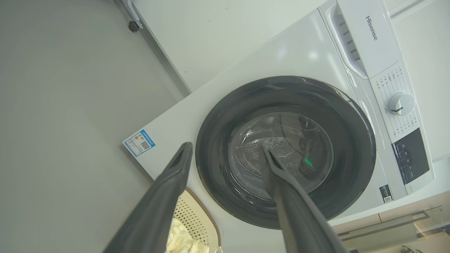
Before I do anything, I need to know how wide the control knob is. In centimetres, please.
5.9 cm.
